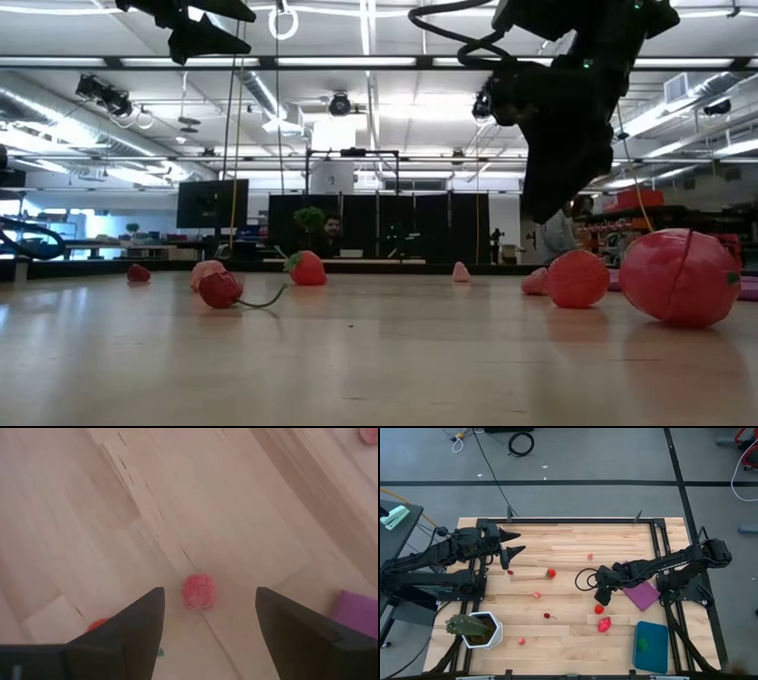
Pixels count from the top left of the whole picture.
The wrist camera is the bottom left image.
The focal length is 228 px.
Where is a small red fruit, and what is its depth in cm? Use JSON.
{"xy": [199, 591], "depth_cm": 17.6}
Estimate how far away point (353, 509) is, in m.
0.171
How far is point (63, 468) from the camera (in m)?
0.196
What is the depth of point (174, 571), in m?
0.182
